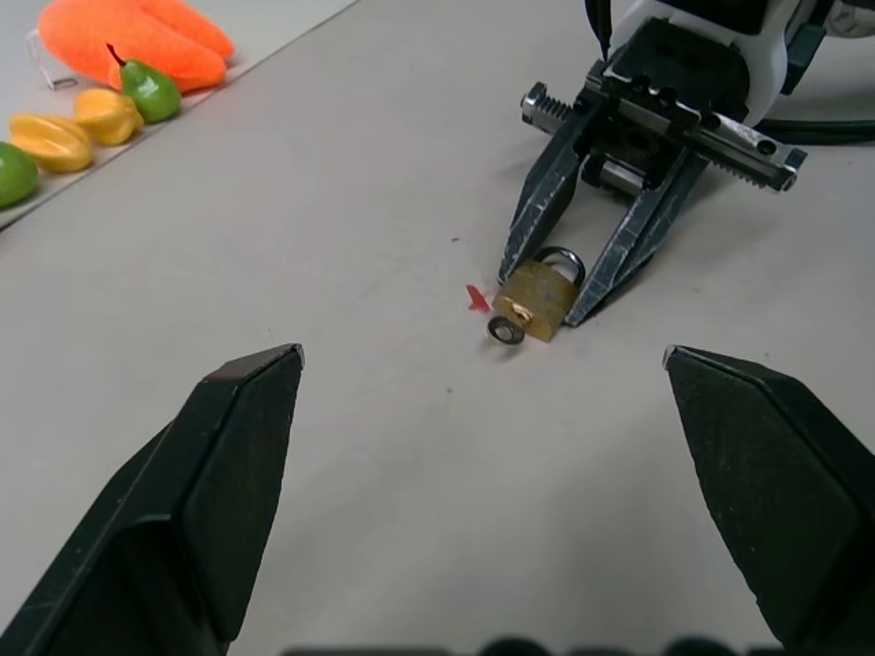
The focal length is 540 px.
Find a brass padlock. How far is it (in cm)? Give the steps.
Location: (533, 304)
Endpoints: (508, 280), (565, 313)
Size in the image = sqrt((565 - 508)^2 + (313 - 280)^2) = 66 px
True size ≈ 2.2 cm
Distance from the camera = focal length * true size / size in the image = 540 * 2.2 / 66 = 18.0 cm
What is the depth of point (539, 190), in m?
0.19
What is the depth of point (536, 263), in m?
0.19
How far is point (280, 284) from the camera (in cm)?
20.5
